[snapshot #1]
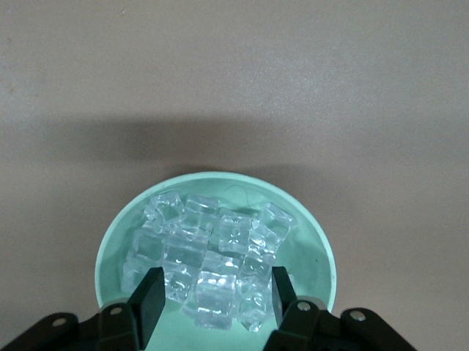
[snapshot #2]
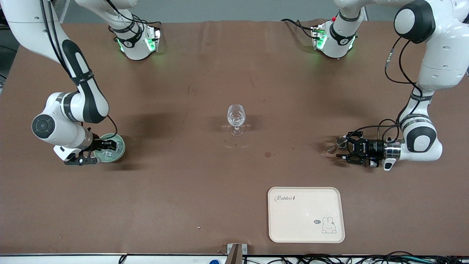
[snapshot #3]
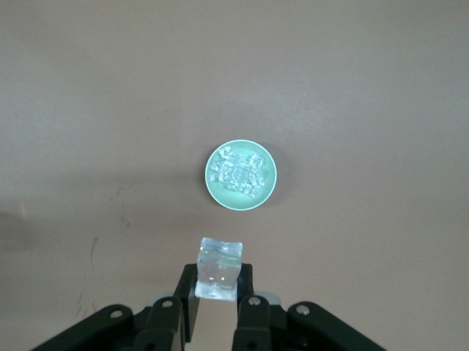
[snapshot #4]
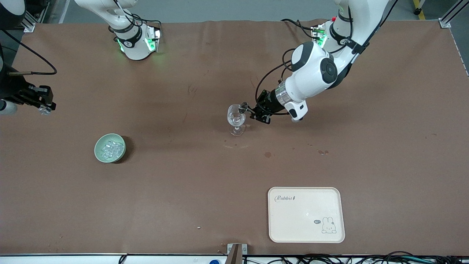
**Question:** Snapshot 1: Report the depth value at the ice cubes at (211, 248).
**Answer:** about 18.7 centimetres

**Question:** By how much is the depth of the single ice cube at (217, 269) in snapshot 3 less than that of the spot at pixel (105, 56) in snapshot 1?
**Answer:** 3.7 centimetres

